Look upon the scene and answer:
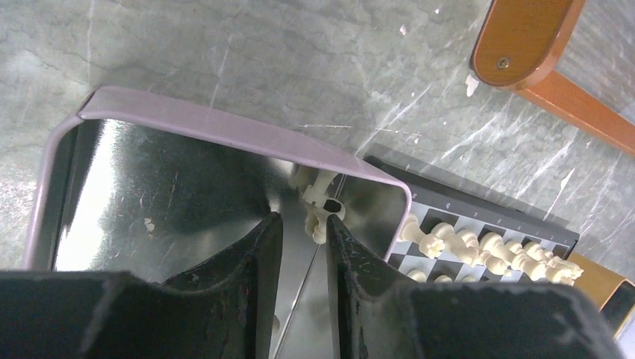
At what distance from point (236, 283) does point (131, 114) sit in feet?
0.148

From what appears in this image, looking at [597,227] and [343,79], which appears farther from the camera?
[597,227]

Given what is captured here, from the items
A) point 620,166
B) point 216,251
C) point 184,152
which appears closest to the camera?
point 184,152

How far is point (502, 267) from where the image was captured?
18.7 centimetres

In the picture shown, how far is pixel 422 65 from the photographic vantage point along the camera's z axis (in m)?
0.169

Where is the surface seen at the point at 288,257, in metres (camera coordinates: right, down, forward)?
(-0.015, 0.040, 0.170)

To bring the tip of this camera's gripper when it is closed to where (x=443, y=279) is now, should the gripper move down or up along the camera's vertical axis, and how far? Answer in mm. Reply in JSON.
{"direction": "down", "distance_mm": 49}

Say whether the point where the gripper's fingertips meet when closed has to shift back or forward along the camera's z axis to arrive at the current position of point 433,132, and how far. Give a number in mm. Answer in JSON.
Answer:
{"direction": "forward", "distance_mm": 41}

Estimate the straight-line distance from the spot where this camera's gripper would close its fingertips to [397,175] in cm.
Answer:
5.5

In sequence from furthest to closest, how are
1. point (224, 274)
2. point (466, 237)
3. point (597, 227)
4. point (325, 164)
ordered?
point (597, 227)
point (466, 237)
point (325, 164)
point (224, 274)

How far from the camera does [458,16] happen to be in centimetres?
16.9

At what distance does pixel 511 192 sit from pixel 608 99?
0.107m

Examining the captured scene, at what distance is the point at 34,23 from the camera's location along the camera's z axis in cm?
9.6

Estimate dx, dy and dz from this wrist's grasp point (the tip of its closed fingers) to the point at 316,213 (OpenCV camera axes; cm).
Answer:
(0.6, -0.2, 1.0)

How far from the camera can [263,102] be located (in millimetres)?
137

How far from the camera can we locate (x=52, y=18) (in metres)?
0.098

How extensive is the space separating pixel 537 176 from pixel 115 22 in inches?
11.79

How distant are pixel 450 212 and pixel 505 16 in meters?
0.111

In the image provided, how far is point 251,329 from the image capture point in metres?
0.082

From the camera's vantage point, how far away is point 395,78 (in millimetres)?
164

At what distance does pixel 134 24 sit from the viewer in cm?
10.7

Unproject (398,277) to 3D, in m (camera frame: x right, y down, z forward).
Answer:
(0.020, 0.023, 0.079)

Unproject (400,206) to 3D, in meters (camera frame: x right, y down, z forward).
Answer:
(0.033, 0.010, 0.128)

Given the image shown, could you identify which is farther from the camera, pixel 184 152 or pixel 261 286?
pixel 184 152

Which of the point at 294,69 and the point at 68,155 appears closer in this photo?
the point at 68,155

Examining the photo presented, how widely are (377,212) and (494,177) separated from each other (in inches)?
5.63

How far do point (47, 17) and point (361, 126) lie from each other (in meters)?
0.126
